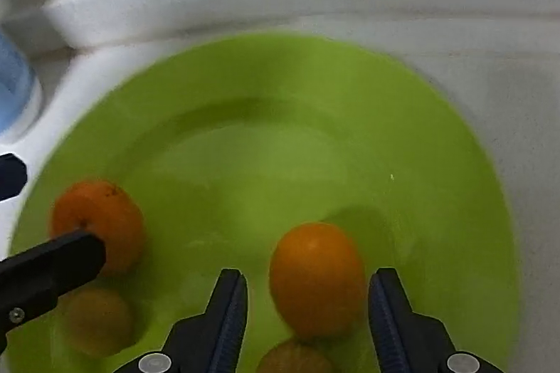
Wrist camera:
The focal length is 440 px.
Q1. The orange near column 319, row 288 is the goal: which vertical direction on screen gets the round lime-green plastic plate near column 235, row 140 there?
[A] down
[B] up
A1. A

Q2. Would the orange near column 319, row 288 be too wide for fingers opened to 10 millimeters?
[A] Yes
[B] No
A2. A

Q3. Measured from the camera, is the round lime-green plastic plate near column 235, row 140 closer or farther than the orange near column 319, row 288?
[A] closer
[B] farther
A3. B

